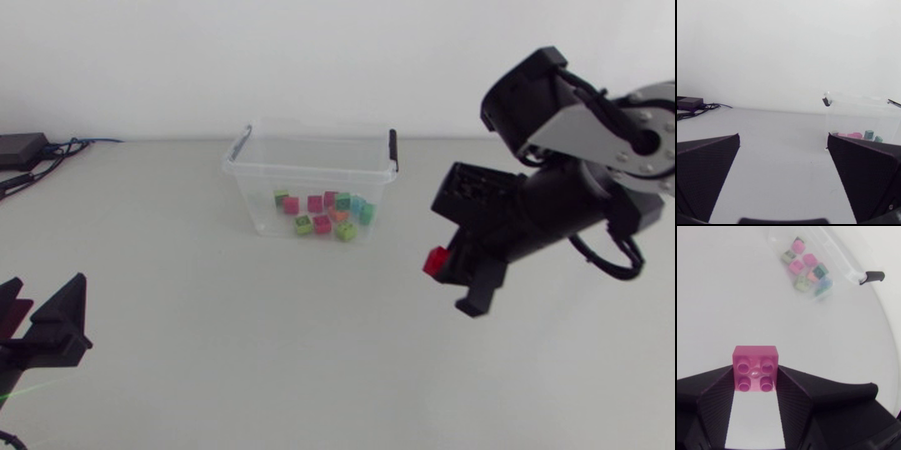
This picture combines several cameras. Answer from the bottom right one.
The square pink-red brick @ (754, 368) appears at a camera distance of 4 inches.
Looking at the spot at pixel (805, 365) and the spot at pixel (840, 241), what sits nearer the lens is the spot at pixel (805, 365).
Ranking the spot at pixel (852, 434) and the spot at pixel (821, 300) by depth, the farther comes out as the spot at pixel (821, 300).
The nearer to the camera, of the spot at pixel (692, 321) and the spot at pixel (767, 386), is the spot at pixel (767, 386).
Relative to the camera, the spot at pixel (816, 334) sits at a depth of 13 inches.
